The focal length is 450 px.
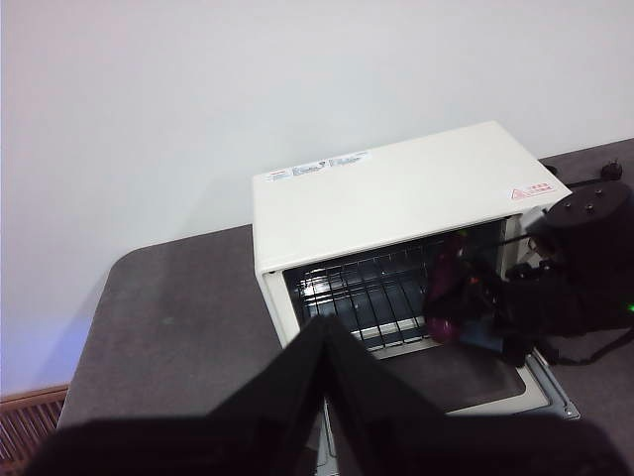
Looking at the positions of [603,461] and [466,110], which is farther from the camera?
[466,110]

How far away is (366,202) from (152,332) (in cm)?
42.5

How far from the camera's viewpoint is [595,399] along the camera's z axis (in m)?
0.525

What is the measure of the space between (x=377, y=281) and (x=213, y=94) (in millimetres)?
417

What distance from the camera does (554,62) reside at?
2.656 feet

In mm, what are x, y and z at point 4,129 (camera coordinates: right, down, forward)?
(-531, -182, 747)

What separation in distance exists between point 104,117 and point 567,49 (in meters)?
0.809

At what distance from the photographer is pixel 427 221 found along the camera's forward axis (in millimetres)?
495

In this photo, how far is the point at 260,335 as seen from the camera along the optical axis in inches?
27.05

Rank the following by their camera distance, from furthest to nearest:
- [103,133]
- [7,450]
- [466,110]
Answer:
[7,450], [466,110], [103,133]

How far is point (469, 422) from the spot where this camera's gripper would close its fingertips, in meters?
0.070

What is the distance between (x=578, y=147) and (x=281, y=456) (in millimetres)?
1024

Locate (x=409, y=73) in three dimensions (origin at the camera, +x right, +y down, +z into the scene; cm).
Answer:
(14.8, -28.8, 78.7)

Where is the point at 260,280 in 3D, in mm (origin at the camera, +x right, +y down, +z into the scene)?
(-71, 45, 490)

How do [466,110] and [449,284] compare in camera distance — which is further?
[466,110]

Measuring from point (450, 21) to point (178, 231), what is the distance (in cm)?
63.2

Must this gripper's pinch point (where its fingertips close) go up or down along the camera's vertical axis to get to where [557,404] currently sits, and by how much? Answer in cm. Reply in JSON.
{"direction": "down", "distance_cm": 16.3}

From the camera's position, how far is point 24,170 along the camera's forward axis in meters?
0.792

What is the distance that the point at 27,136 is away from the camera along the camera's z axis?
2.490 ft

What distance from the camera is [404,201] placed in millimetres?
531

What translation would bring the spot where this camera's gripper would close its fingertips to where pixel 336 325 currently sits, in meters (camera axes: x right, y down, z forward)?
(0.002, -0.006, -0.003)

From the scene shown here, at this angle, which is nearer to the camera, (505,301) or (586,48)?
(505,301)

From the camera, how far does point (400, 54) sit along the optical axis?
0.765m

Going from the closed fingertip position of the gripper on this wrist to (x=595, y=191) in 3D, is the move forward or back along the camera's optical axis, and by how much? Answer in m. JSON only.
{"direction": "forward", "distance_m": 0.247}

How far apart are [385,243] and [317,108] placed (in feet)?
1.328

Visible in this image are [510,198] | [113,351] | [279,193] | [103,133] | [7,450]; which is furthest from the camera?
[7,450]

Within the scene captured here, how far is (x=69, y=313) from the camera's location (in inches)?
39.17
